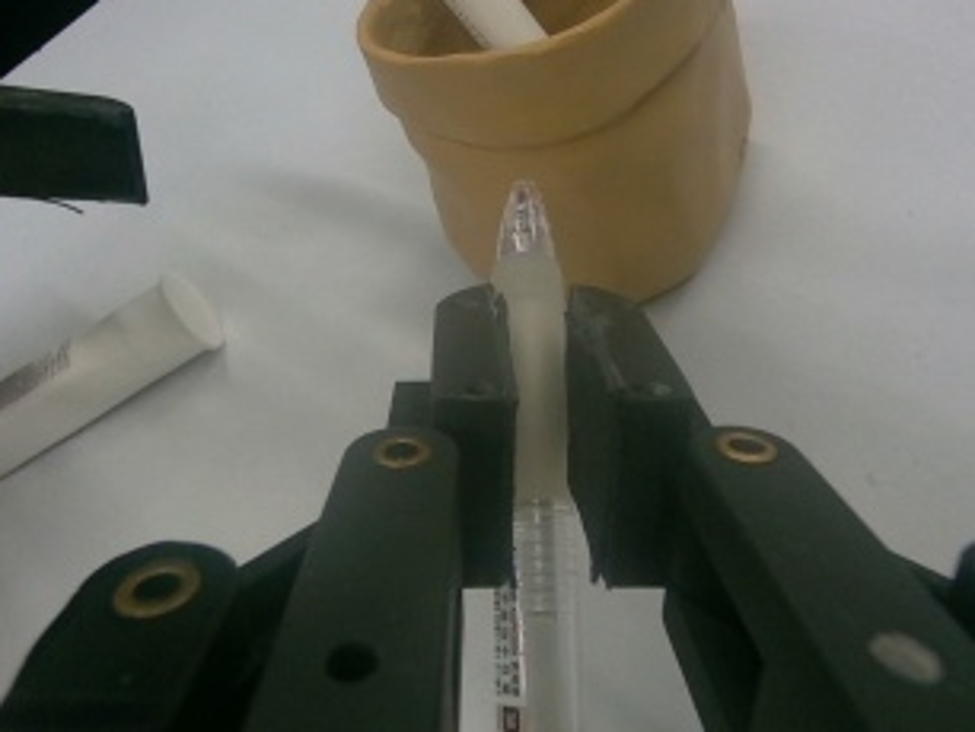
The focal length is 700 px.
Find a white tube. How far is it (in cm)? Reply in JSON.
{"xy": [58, 393], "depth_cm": 19.9}
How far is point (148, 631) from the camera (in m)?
0.050
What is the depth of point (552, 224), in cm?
14.4
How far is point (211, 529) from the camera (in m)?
0.176
